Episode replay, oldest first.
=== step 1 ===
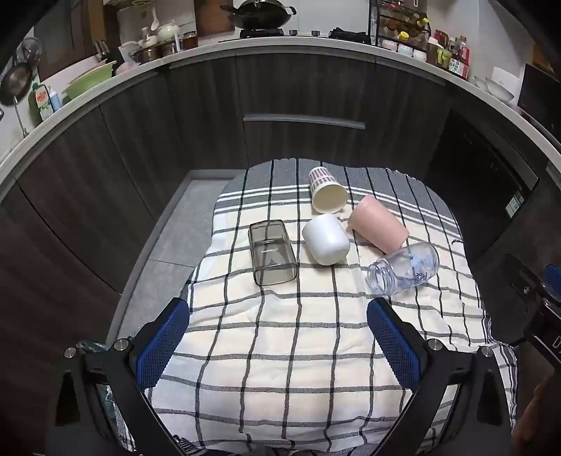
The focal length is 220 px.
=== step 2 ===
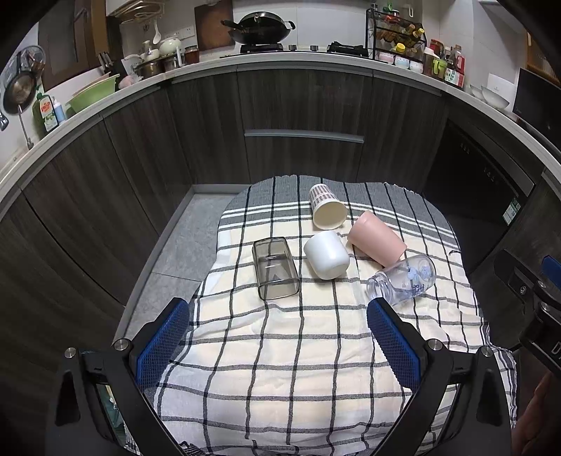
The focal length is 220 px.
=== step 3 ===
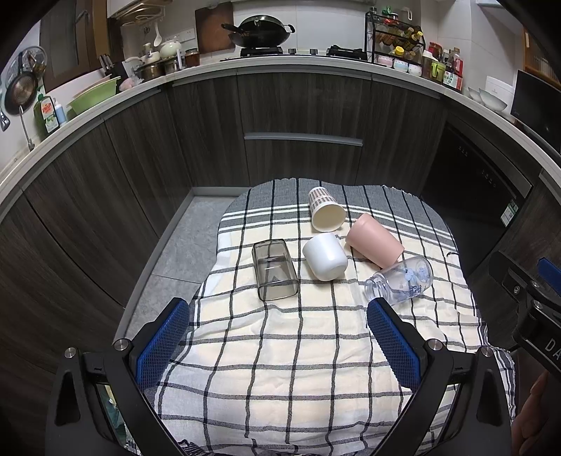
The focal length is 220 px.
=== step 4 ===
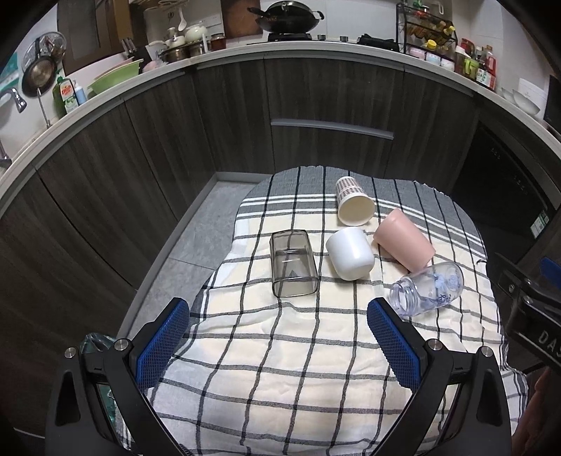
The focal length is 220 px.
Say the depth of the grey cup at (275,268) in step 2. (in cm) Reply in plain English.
The depth at the grey cup at (275,268) in step 2 is 38.8 cm.
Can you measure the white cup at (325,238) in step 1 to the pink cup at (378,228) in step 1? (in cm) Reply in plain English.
distance from the white cup at (325,238) in step 1 to the pink cup at (378,228) in step 1 is roughly 10.3 cm
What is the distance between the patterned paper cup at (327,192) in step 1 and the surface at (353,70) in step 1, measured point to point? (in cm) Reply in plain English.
From the patterned paper cup at (327,192) in step 1 to the surface at (353,70) in step 1 it is 69.6 cm.
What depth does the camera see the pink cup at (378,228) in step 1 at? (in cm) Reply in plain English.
In camera coordinates, the pink cup at (378,228) in step 1 has a depth of 34.4 cm.
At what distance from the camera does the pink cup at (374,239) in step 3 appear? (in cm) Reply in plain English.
In camera coordinates, the pink cup at (374,239) in step 3 has a depth of 36.7 cm.
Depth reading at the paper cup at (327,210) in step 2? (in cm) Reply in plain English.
The z-distance from the camera to the paper cup at (327,210) in step 2 is 41.9 cm.
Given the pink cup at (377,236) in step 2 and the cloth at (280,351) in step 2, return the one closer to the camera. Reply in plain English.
Of the pink cup at (377,236) in step 2 and the cloth at (280,351) in step 2, the one in front from the camera's view is the cloth.
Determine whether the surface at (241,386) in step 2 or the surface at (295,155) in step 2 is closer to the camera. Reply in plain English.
When the surface at (241,386) in step 2 and the surface at (295,155) in step 2 are compared by distance to the camera, the closer is the surface at (241,386) in step 2.
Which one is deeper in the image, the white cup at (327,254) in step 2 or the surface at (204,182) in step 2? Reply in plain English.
Between the white cup at (327,254) in step 2 and the surface at (204,182) in step 2, the one that lies farther from the camera is the surface at (204,182) in step 2.
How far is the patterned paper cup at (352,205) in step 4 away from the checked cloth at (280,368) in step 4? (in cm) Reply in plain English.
The segment joining the patterned paper cup at (352,205) in step 4 and the checked cloth at (280,368) in step 4 has a length of 29.6 cm.
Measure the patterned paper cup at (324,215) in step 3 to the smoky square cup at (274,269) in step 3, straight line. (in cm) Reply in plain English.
A string stretched from the patterned paper cup at (324,215) in step 3 to the smoky square cup at (274,269) in step 3 would measure 14.8 cm.
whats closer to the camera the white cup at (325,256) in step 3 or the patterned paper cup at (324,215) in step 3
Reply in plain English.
Of the patterned paper cup at (324,215) in step 3 and the white cup at (325,256) in step 3, the one nearer the lens is the white cup.
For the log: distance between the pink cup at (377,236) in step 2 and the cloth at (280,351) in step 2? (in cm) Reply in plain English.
As the crow flies, the pink cup at (377,236) in step 2 to the cloth at (280,351) in step 2 is 25.5 cm.
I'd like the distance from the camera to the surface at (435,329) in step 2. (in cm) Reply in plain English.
The range from the camera to the surface at (435,329) in step 2 is 28.2 cm.
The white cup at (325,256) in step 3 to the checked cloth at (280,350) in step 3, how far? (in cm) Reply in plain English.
The checked cloth at (280,350) in step 3 lies at a distance from the white cup at (325,256) in step 3 of about 16.6 cm.
